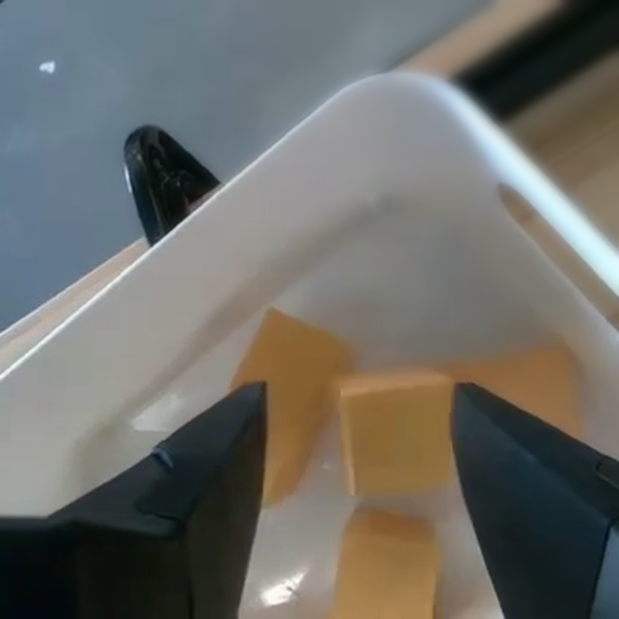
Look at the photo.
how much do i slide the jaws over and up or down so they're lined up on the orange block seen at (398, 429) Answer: 1.5 centimetres to the right / 3.9 centimetres down.
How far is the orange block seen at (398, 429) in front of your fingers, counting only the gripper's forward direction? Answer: ~5.7 centimetres.
